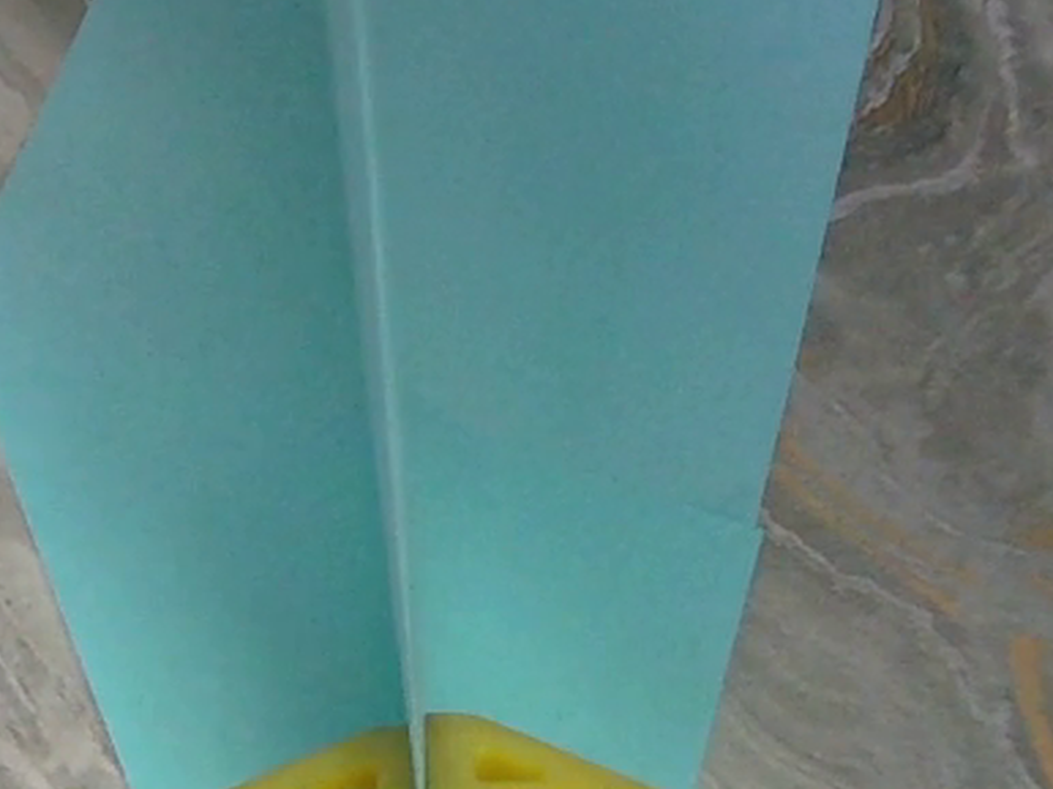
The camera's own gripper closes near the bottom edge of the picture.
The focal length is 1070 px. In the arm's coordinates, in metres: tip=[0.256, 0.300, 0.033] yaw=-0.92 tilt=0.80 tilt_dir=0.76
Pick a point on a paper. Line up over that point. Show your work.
Paper: pixel (574, 208)
Where the gripper would land: (443, 774)
Gap right in the image ≈ 0.018 m
Gap up in the image ≈ 0.062 m
Image right, in the arm's axes = (cos(yaw), sin(yaw)) = (cos(-0.92), sin(-0.92)) = (0.606, -0.796)
Image up, in the arm's axes = (-sin(yaw), cos(yaw)) = (0.796, 0.606)
Move = gap right * image right + gap up * image up = 0.018 * (0.606, -0.796) + 0.062 * (0.796, 0.606) = (0.060, 0.023) m
Target = tip + move = (0.256, 0.300) + (0.060, 0.023) = (0.316, 0.323) m
Length of the move = sqrt(0.060^2 + 0.023^2) = 0.064 m
Lined up already (within 0.02 m)? 0.064 >= 0.02, so no
